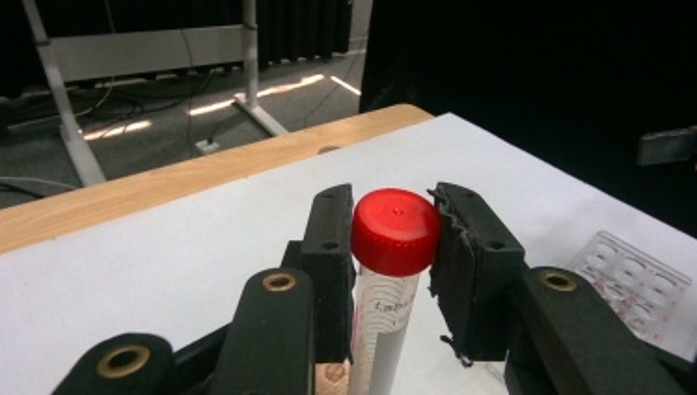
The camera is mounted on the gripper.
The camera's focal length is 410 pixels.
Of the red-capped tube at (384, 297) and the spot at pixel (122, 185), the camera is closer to the red-capped tube at (384, 297).
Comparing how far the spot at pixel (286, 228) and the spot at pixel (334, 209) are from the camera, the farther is the spot at pixel (286, 228).
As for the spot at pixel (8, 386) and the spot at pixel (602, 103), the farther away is the spot at pixel (602, 103).
